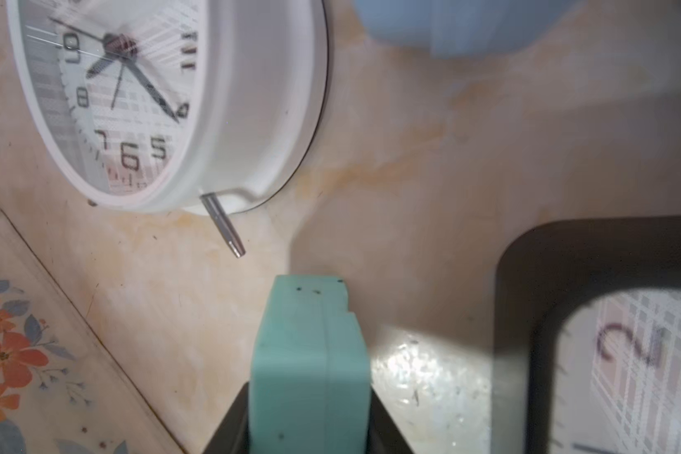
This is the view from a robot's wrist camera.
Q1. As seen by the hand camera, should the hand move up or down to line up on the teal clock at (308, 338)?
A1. up

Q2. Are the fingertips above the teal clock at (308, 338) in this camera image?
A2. no

